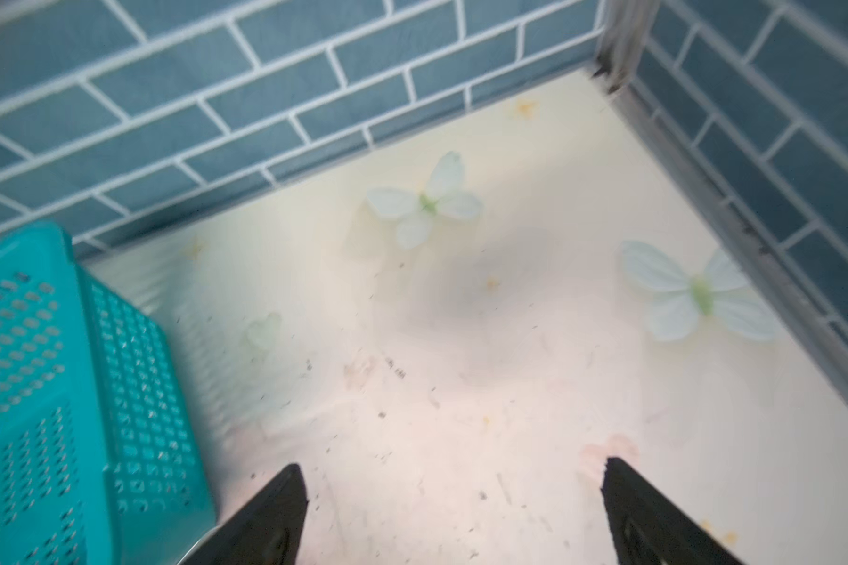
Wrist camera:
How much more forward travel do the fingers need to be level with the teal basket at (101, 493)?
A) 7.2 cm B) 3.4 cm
B
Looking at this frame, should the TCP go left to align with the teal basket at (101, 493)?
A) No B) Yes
B
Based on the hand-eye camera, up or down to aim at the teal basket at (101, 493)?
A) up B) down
B
